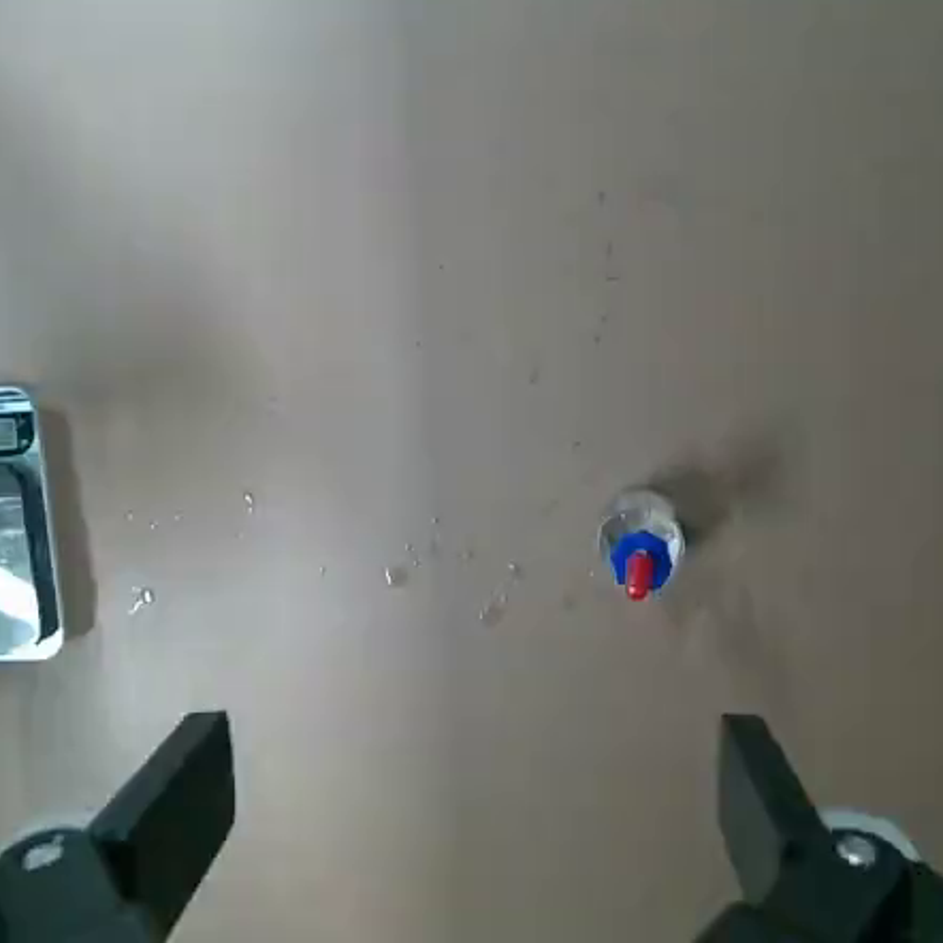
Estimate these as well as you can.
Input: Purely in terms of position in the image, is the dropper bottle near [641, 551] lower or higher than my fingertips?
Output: Higher
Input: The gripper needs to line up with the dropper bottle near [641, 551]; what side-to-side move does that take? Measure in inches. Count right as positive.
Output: 2.8
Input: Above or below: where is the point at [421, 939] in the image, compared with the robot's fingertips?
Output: Below
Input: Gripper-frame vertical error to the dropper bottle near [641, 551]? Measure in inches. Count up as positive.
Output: -1.9
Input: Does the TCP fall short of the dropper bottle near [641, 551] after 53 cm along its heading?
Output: No
